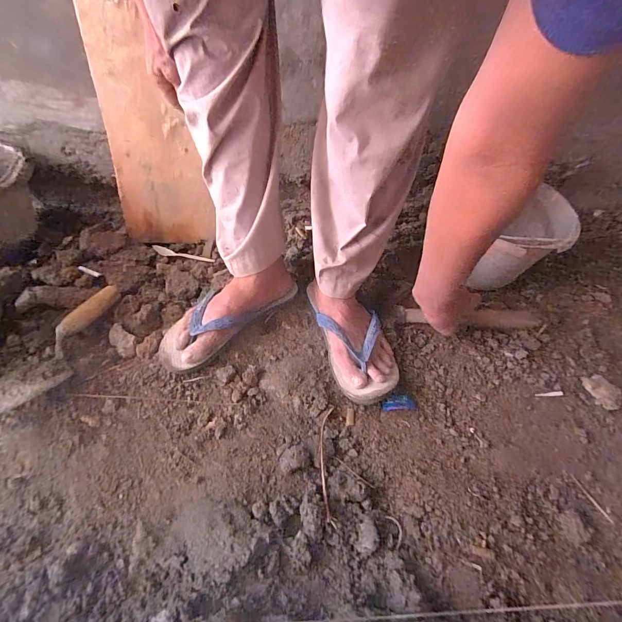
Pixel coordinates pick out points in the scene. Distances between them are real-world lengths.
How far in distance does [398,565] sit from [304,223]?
26.23 inches

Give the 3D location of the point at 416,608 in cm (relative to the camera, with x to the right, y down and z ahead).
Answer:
(10.1, 28.6, 31.4)

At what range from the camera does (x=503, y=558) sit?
1.154 feet

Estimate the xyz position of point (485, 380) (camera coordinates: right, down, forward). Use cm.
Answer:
(27.4, 11.0, 51.2)

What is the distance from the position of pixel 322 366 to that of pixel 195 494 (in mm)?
240

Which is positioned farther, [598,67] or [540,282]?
[540,282]

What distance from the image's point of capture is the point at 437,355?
1.789 feet

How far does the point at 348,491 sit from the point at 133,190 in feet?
2.174

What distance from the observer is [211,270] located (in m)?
0.661

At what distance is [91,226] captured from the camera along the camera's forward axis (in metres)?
0.679

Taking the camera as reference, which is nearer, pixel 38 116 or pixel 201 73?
pixel 201 73

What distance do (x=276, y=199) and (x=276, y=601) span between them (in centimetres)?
49.8

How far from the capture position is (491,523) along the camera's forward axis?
0.375 m

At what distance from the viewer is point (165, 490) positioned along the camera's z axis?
0.399 meters

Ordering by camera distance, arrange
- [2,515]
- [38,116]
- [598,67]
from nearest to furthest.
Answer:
[598,67]
[2,515]
[38,116]

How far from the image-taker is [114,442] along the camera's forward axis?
0.442 metres

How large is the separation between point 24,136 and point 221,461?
73.3 centimetres

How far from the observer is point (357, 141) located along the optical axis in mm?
375

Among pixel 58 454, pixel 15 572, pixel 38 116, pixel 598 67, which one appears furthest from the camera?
pixel 38 116

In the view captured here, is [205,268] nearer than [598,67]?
No

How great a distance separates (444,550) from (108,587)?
0.349 m

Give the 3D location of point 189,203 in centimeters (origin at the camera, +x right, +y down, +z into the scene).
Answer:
(-26.2, -23.2, 70.4)

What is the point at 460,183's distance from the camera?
307mm
